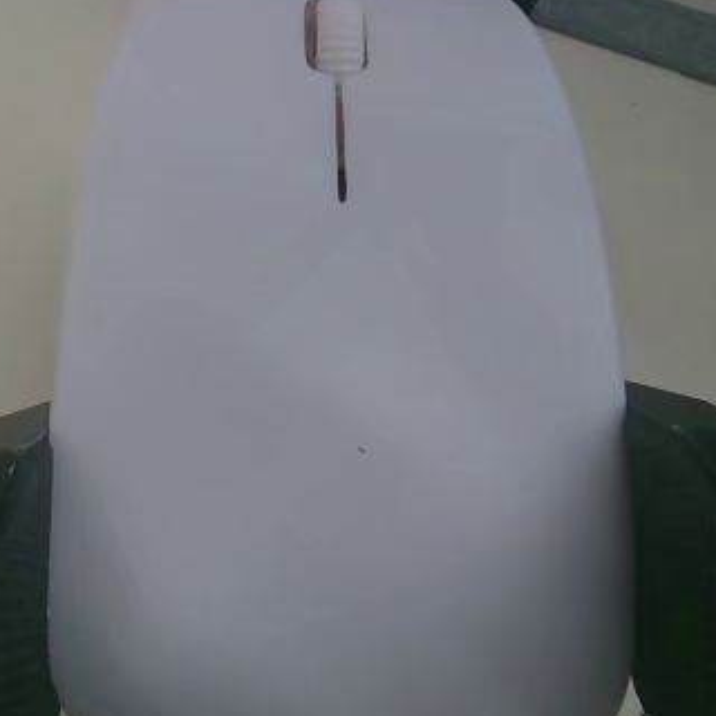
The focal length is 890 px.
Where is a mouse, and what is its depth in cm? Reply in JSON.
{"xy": [343, 560], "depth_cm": 7.8}
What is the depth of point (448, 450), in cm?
8.1
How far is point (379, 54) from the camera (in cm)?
10.8
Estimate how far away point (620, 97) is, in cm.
24.1
